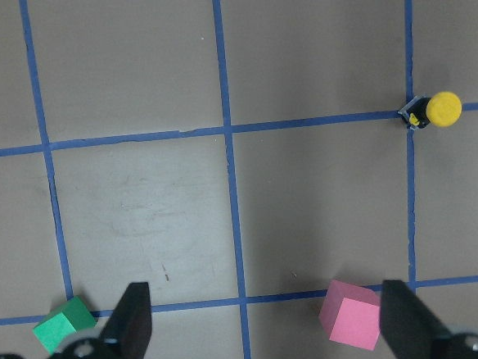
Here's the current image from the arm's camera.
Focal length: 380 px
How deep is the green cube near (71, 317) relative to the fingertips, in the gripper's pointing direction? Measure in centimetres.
30.3
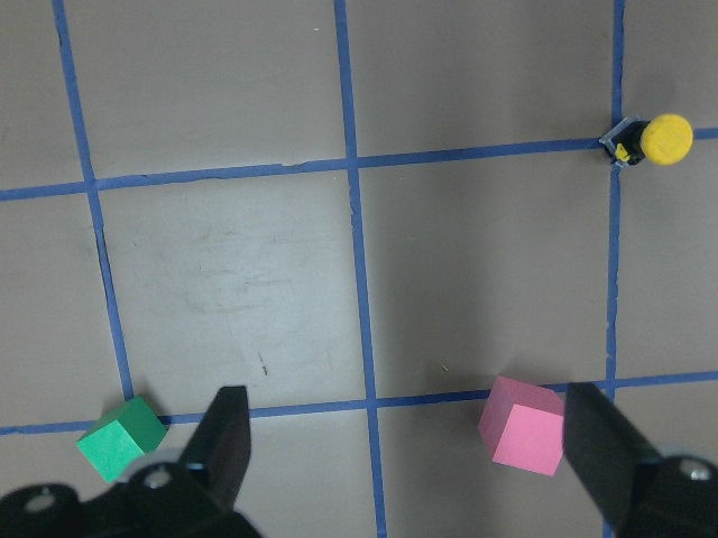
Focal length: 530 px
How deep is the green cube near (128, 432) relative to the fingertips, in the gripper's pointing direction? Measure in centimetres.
28.5
